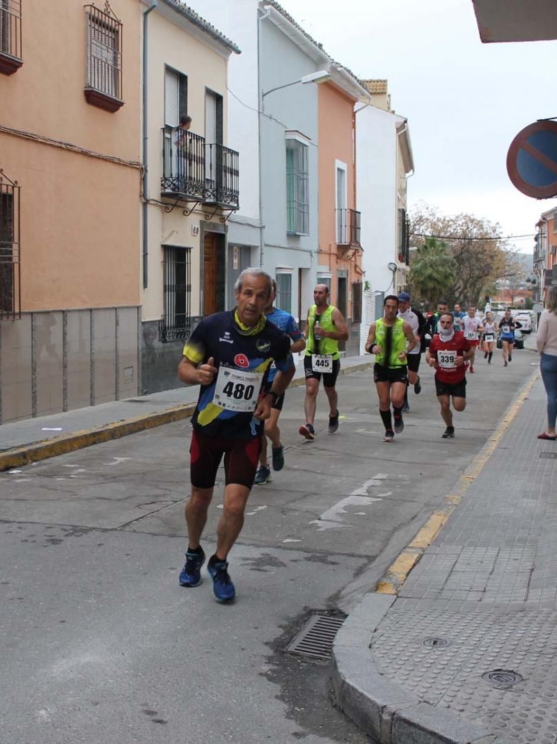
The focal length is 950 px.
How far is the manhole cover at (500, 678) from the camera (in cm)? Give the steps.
Opposite edges: (483, 678), (522, 678)
Physical size ≈ 16.2 cm
Size in pixels = 522 - 483 = 39 px
Depth = focal length × physical size / size in pixels = 950 × 16.2 / 39 = 394.6 cm
